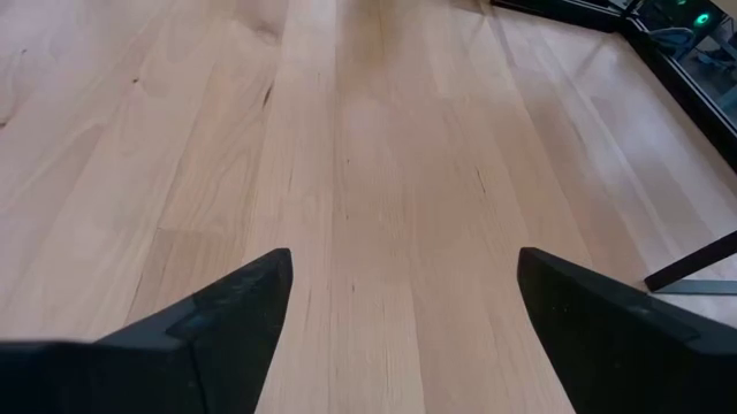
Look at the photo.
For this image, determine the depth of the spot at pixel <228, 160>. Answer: 0.233 metres.
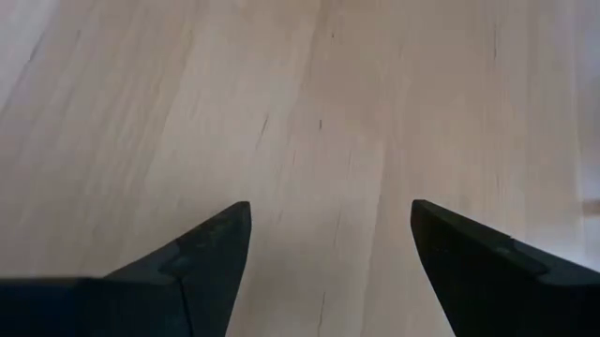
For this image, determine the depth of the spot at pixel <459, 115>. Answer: 0.163 metres.
